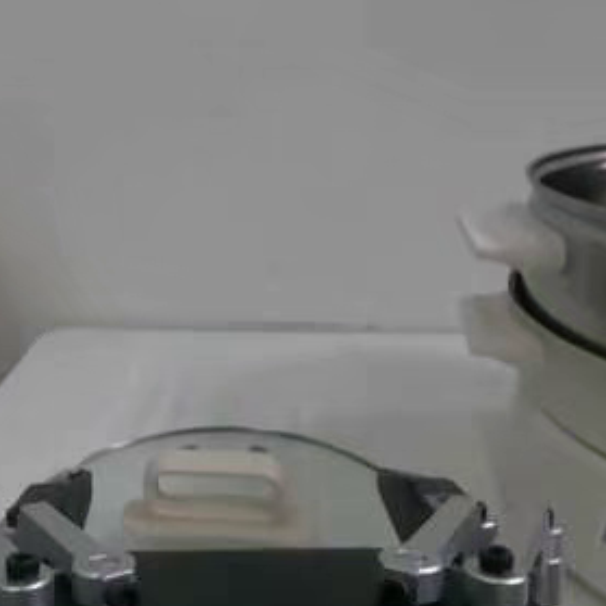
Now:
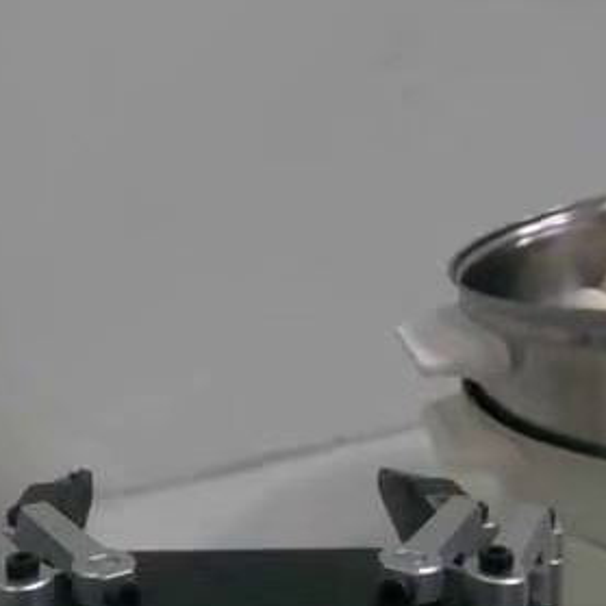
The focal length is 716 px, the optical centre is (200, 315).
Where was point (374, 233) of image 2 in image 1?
[461, 130]
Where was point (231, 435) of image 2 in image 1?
[267, 295]
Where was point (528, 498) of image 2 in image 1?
[540, 398]
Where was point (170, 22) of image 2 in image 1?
out of view
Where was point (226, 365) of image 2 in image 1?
[280, 228]
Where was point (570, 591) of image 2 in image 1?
[552, 489]
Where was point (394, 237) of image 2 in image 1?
[479, 140]
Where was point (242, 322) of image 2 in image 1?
[306, 189]
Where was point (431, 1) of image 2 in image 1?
out of view
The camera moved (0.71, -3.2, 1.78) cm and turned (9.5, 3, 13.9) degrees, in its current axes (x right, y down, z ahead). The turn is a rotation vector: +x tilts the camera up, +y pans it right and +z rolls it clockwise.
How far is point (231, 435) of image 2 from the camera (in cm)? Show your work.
Same point in image 1: (267, 295)
Lens distortion: small
With the camera's turn undone = (267, 295) rotated by (-9.5, -3, -13.9) degrees = (238, 402)
Shift in y = 402 - 435 = -33 px
Pixels from centre = 402 - 315 = 87 px
Depth = (focal length * move down - pixels from centre * move ahead) / shift = (716 * (-3.2) - 87 * 1.78) / (-33) = (-2291.2 - 154.86) / (-33) = -2446.06 / (-33) = 74.1 cm
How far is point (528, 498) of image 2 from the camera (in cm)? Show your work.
Same point in image 1: (540, 398)
Lens distortion: small
With the camera's turn undone = (540, 398) rotated by (-9.5, -3, -13.9) degrees = (527, 436)
Shift in y = 436 - 498 = -62 px
Pixels from centre = 436 - 315 = 121 px
Depth = (focal length * move down - pixels from centre * move ahead) / shift = (716 * (-3.2) - 121 * 1.78) / (-62) = (-2291.2 - 215.38) / (-62) = -2506.58 / (-62) = 40.4 cm
